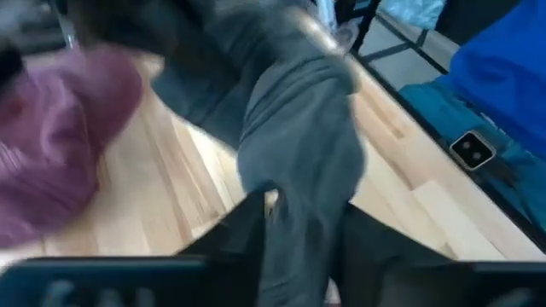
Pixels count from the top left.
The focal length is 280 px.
What vertical jog, in the tool frame, puts the fingertips in line with the maroon cap at (69, 101)? Up by 10 millimetres.
Sideways distance, fingertips to the maroon cap at (69, 101)? Left by 236 millimetres.
Looking down the gripper's axis, how far ahead of the tips is the maroon cap at (69, 101)? ~204 millimetres.
